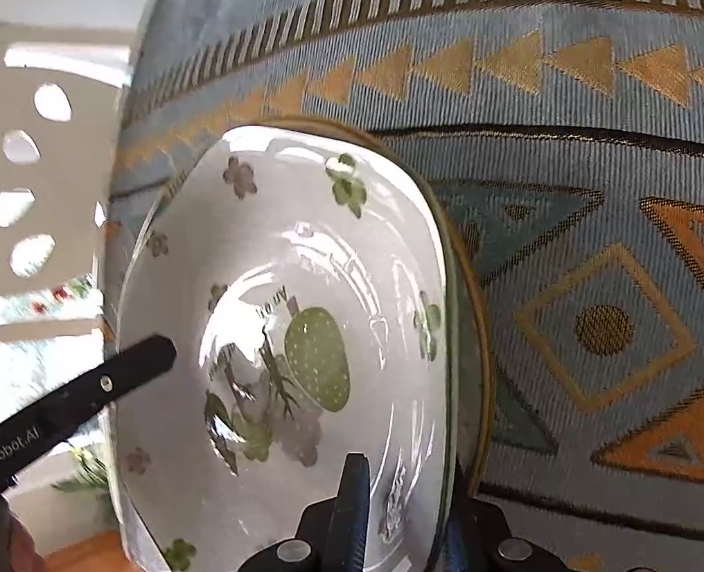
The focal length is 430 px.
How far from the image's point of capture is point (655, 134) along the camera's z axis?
0.111m

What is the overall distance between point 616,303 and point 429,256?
6.5 centimetres

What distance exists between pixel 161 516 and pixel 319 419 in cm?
9.8

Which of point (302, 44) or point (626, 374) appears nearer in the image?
point (626, 374)

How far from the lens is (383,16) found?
0.169 metres

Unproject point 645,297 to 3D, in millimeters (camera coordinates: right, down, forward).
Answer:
(93, 0, 114)

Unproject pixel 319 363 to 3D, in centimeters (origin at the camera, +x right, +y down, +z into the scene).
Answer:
(-1.3, 2.9, 16.0)

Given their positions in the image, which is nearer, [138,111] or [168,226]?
[168,226]

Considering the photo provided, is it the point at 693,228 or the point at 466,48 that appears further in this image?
the point at 466,48

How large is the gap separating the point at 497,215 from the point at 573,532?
0.119 m

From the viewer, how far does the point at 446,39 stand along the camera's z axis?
0.153 m

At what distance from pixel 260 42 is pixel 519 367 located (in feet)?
0.700

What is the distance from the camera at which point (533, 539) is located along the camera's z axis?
129 mm

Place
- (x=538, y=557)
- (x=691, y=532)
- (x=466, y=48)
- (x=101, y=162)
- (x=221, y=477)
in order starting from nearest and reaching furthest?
(x=538, y=557) → (x=691, y=532) → (x=466, y=48) → (x=221, y=477) → (x=101, y=162)

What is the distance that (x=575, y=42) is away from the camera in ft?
0.408

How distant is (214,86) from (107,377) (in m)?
0.174

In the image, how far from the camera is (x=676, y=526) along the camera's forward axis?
9.9 cm

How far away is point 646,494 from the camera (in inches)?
4.23

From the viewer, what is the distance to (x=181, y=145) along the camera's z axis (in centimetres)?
24.5

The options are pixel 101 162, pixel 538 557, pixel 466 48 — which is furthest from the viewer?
pixel 101 162

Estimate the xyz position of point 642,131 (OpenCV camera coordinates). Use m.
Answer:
(0.094, -0.057, 0.113)

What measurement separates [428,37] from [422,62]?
13mm

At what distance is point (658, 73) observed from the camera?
0.109 meters
